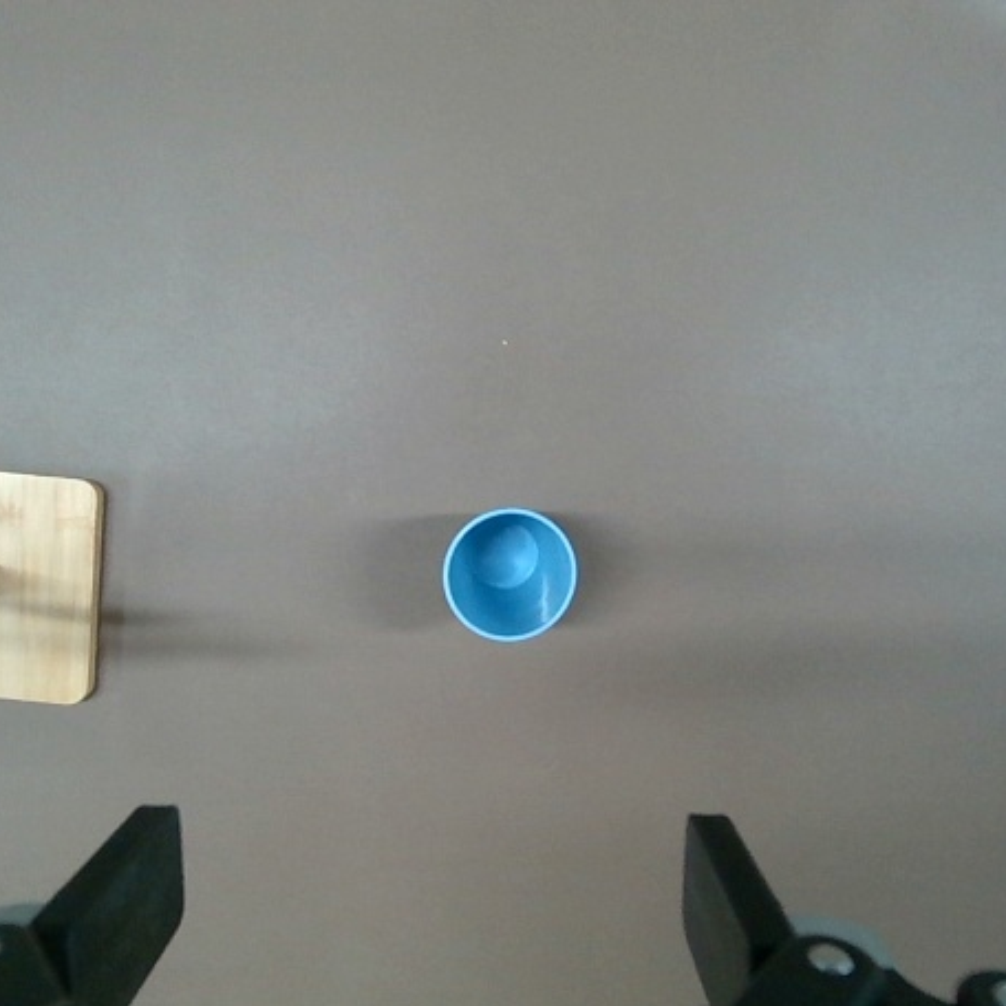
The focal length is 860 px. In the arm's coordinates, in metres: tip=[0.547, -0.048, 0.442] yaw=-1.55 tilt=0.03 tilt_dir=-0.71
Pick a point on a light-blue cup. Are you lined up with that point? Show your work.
Light-blue cup: at (508, 568)
Going straight down, the gripper lands at: (458, 606)
Error right in the image ≈ 0.034 m
Error up in the image ≈ 0.013 m
Image right, in the arm's axes = (cos(yaw), sin(yaw)) = (cos(-1.55), sin(-1.55)) = (0.021, -1.000)
Image up, in the arm's axes = (-sin(yaw), cos(yaw)) = (1.000, 0.021)
Move = error right · image right + error up · image up = 0.034 · (0.021, -1.000) + 0.013 · (1.000, 0.021) = (0.014, -0.034) m
Target = tip + move = (0.547, -0.048) + (0.014, -0.034) = (0.561, -0.082) m
Length of the move = √(0.014² + (-0.034)²) = 0.037 m
Lined up (within 0.02 m)? 0.037 ≥ 0.02, so no
